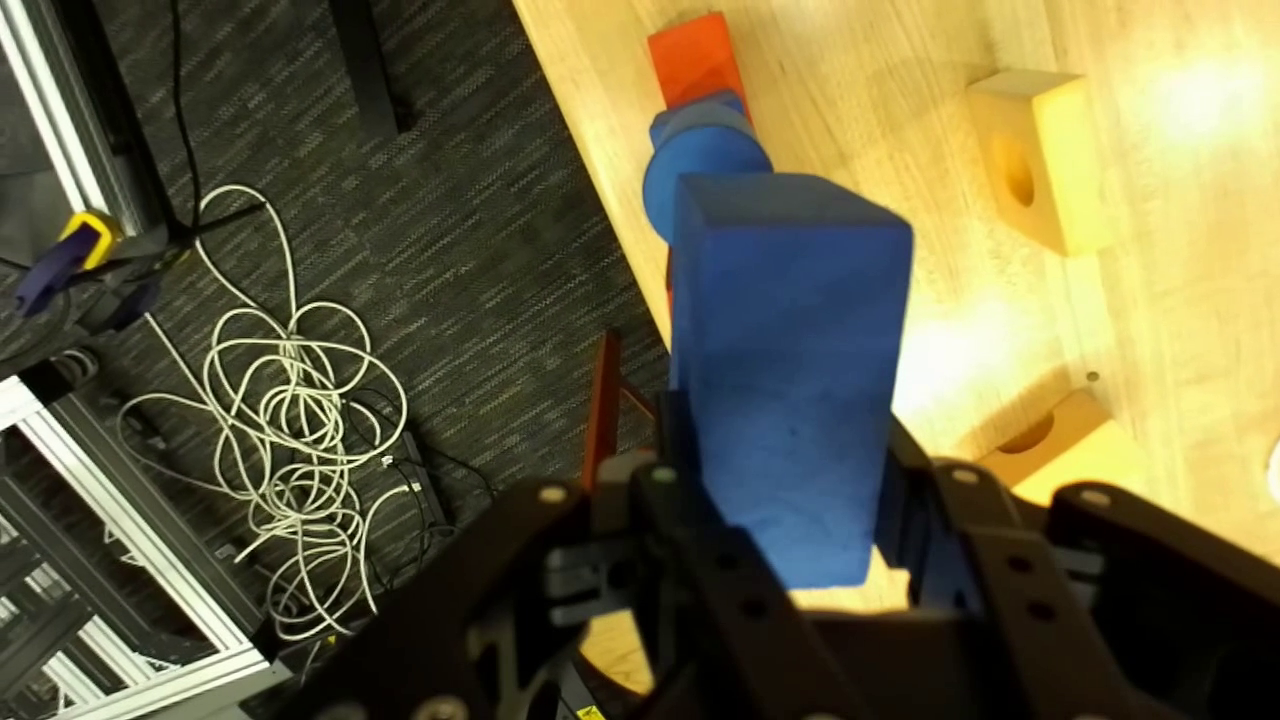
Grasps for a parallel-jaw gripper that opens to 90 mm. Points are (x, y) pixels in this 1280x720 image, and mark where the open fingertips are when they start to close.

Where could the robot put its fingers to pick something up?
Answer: [[982, 183], [1105, 129]]

